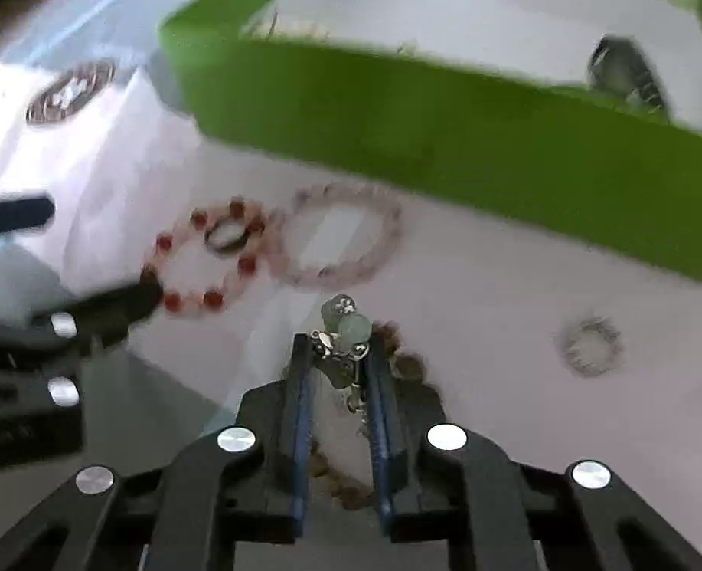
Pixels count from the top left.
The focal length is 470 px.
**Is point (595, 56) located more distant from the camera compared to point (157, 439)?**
Yes.

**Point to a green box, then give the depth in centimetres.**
(470, 121), 15.7cm

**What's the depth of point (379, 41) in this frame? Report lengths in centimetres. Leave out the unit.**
27.4

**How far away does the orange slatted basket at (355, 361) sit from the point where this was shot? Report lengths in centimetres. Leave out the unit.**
No orange slatted basket in this image.

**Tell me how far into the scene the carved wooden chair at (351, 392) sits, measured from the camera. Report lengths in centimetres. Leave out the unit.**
Not in this picture.

